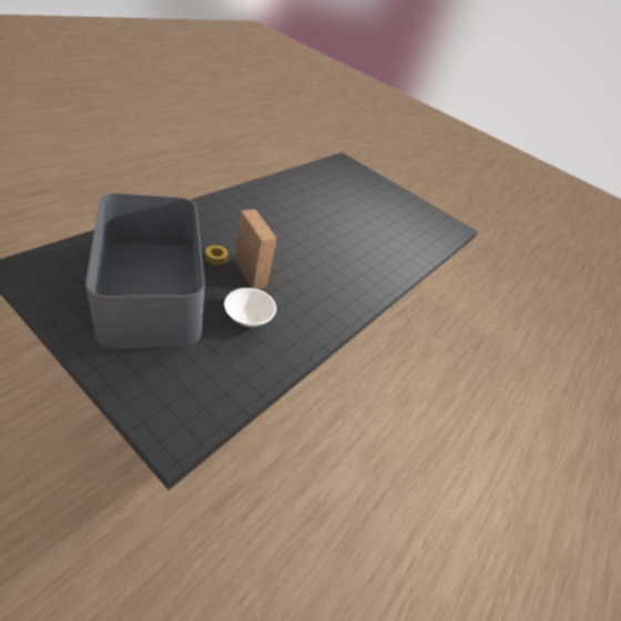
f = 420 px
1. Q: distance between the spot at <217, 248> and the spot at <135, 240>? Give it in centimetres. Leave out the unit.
19.0
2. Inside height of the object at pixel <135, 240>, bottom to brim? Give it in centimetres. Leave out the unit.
13.3
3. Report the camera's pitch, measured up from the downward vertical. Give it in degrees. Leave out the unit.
47
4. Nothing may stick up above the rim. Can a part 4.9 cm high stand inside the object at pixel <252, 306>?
no
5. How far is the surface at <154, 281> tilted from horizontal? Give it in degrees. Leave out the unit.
0
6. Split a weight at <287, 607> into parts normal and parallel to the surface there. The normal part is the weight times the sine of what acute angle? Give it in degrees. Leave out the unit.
90
